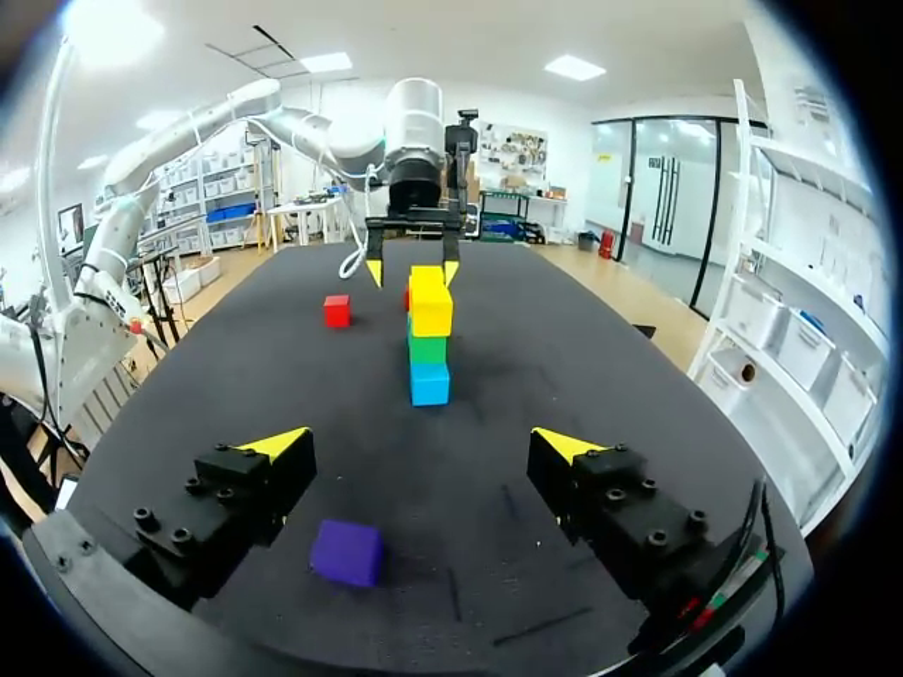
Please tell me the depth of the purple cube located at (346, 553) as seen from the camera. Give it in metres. 0.108 m.
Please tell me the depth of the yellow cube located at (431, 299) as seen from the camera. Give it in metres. 0.222 m.
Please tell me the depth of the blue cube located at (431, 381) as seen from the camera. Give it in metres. 0.237 m.
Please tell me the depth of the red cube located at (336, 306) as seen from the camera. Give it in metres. 0.352 m.
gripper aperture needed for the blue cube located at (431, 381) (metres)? 0.031 m.
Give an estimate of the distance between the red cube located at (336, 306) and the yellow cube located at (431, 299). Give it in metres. 0.174 m.
